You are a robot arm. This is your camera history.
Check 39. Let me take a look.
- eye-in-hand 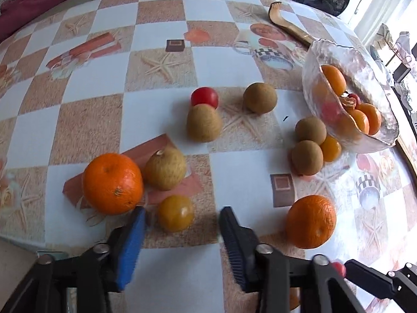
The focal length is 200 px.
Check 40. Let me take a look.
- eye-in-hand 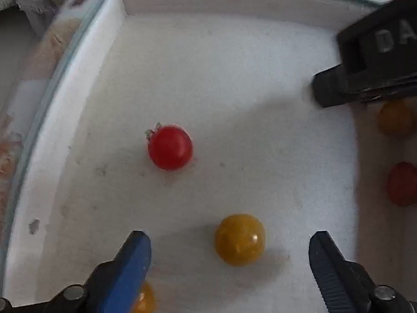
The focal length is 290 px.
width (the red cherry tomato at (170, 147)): 2.2 centimeters.
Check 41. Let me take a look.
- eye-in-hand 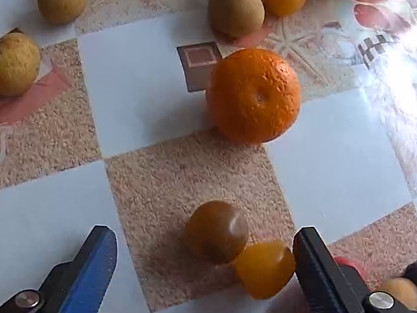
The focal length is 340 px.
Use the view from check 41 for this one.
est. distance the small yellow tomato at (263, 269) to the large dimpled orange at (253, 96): 6.0 centimeters.
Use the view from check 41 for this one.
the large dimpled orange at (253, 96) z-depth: 11.7 centimeters.
